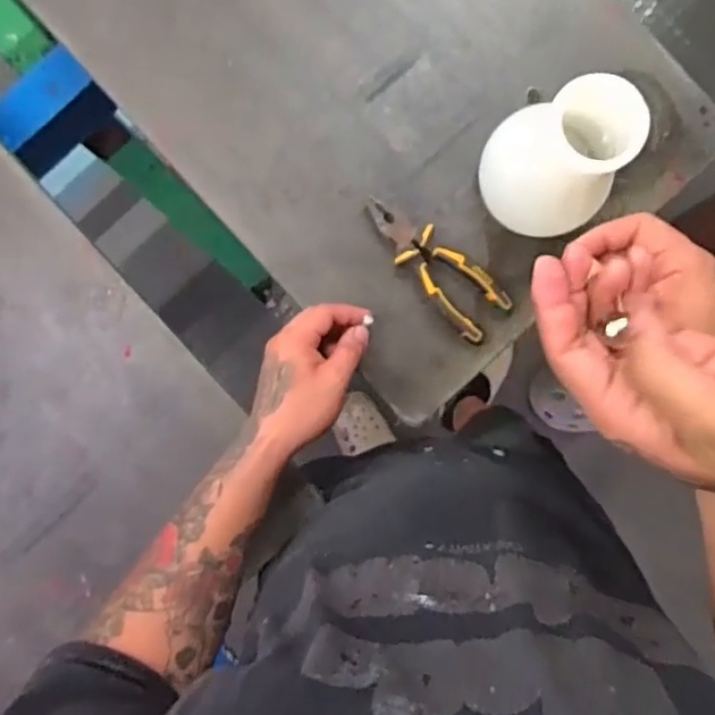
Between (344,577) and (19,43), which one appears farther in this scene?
(19,43)

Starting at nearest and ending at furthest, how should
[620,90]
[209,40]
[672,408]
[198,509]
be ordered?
[672,408] → [620,90] → [198,509] → [209,40]

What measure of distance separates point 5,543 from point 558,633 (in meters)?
0.52

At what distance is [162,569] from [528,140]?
42.3 cm

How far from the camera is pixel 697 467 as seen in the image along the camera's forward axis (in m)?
0.27

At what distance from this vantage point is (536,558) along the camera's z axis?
1.199ft

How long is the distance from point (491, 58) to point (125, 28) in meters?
0.33

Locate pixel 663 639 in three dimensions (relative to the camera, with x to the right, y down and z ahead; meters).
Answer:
(0.153, 0.141, 0.325)

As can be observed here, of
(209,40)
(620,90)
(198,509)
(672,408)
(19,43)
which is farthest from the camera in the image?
(19,43)

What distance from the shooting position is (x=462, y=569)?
362 millimetres

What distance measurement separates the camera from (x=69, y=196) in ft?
3.87

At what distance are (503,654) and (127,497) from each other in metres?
0.41

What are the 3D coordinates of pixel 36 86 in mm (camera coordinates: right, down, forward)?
(-325, -274, 656)

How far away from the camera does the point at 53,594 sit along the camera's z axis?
0.60 meters

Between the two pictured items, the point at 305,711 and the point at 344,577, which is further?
the point at 344,577

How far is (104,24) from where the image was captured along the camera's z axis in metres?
0.58

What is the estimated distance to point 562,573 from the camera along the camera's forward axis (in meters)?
0.35

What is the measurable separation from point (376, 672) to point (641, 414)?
0.17 m

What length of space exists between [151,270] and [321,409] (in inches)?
36.50

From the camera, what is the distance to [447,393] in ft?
1.96

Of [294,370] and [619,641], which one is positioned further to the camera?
[294,370]

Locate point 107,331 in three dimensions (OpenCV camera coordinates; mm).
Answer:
(-229, -23, 592)

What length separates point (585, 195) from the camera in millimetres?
518
